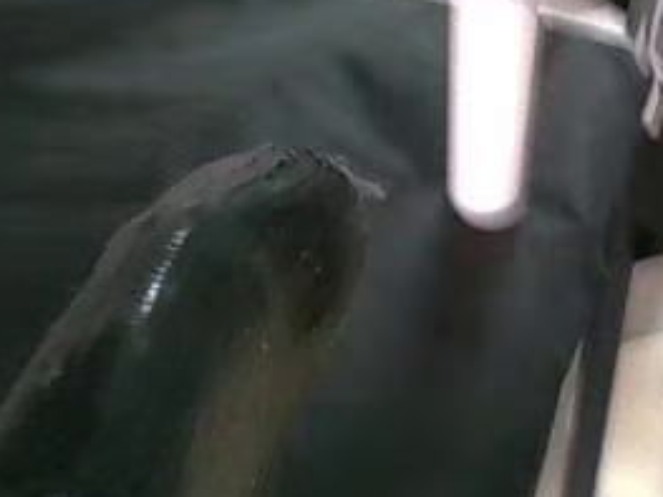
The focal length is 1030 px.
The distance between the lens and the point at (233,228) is 80 millimetres.
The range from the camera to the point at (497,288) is 396 millimetres.
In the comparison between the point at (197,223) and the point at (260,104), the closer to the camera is the point at (197,223).
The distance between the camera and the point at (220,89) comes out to 483 millimetres.
